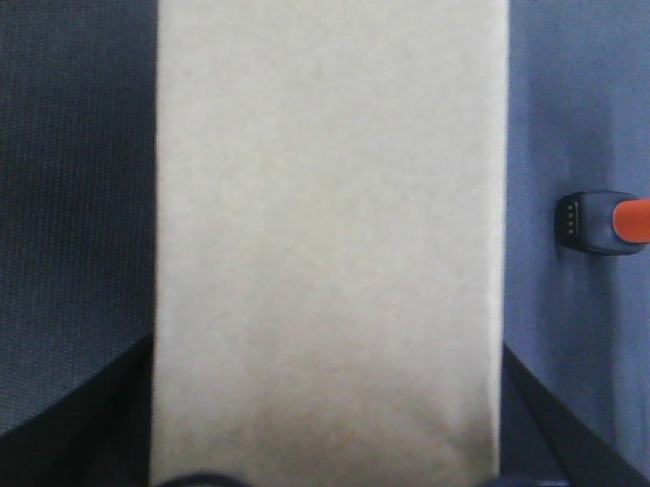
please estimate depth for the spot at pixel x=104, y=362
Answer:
about 22.6 centimetres
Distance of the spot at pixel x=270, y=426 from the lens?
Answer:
about 7.7 centimetres
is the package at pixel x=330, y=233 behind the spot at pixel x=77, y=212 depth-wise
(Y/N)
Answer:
N
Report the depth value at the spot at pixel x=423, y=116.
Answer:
about 7.9 centimetres
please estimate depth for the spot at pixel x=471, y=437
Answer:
about 7.6 centimetres
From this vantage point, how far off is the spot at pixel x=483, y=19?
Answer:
about 7.9 centimetres
